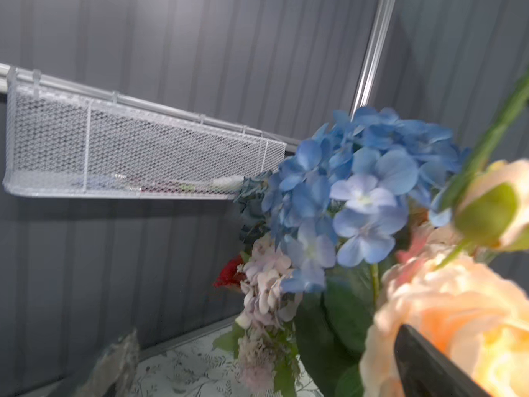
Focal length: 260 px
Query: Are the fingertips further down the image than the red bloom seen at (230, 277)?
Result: Yes.
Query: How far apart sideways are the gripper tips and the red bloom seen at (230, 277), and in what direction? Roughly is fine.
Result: The lateral move that lines the hand up with the red bloom seen at (230, 277) is 2 in to the left.
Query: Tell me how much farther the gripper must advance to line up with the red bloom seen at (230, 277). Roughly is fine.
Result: In the pointing direction, the distance still to close between the jaws and the red bloom seen at (230, 277) is 9 in.
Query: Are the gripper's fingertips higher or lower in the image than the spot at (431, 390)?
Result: The gripper's fingertips are higher in the image.
